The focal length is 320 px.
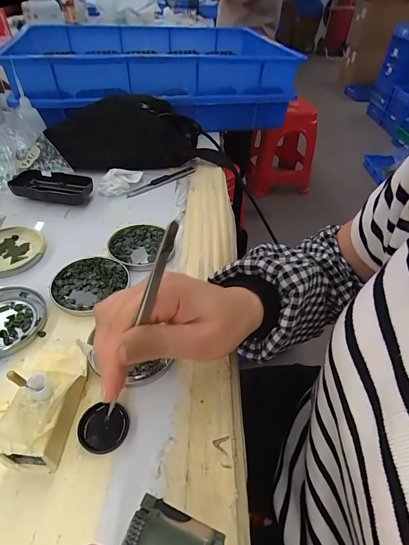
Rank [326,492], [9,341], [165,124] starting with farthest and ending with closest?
[165,124] > [9,341] > [326,492]

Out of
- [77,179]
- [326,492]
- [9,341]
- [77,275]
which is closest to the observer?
[326,492]

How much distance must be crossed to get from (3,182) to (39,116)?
0.182m

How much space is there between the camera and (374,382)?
19.2 cm

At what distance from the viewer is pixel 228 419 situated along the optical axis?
25.0 cm

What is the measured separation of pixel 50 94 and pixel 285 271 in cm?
54.8

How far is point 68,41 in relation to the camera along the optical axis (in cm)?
71.2

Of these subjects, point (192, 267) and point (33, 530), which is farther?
point (192, 267)

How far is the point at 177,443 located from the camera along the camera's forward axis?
0.773 ft

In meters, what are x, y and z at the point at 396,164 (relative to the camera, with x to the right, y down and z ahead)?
(1.358, -0.765, 2.252)

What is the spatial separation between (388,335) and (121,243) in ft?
0.977

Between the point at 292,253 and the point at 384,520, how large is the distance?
0.726 feet

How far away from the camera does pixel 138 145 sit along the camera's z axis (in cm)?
51.1

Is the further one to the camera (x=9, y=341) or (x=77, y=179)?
(x=77, y=179)

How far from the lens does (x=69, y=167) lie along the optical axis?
508 millimetres

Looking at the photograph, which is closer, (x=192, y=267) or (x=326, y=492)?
(x=326, y=492)

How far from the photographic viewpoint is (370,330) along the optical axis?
20.7 cm

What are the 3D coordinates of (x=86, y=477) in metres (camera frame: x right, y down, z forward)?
(-0.081, 0.141, 0.217)

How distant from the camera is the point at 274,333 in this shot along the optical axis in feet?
0.867

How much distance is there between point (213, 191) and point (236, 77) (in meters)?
0.262

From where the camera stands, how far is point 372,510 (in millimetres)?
167

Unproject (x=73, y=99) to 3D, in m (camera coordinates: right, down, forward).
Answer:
(-0.232, -0.307, 0.559)
